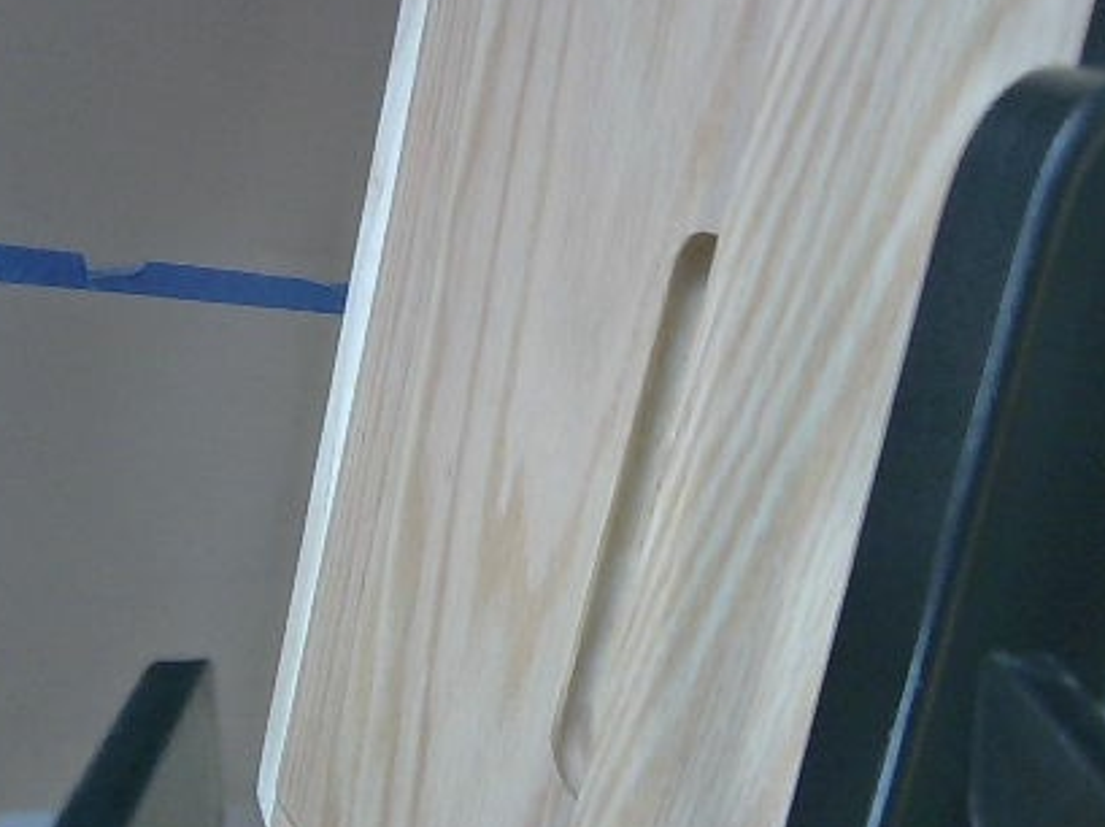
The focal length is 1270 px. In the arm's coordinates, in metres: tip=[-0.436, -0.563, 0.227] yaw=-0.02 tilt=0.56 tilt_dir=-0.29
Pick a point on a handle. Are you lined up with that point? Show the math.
Handle: at (1022, 555)
Spot straight below the gripper: (128, 287)
Gap right in the image ~ 0.042 m
Gap up in the image ~ 0.021 m, ignoring height (the point only appears below the landing spot because of the viewpoint)
Image right, in the arm's axes = (cos(yaw), sin(yaw)) = (cos(-0.02), sin(-0.02)) = (1.000, -0.020)
Image up, in the arm's axes = (-sin(yaw), cos(yaw)) = (0.020, 1.000)
Move = gap right * image right + gap up * image up = 0.042 * (1.000, -0.020) + 0.021 * (0.020, 1.000) = (0.042, 0.020) m
Target = tip + move = (-0.436, -0.563) + (0.042, 0.020) = (-0.394, -0.543) m
Distance to move = sqrt(0.042**2 + 0.020**2) = 0.047 m
Lined up (within 0.02 m)? 0.047 >= 0.02, so no
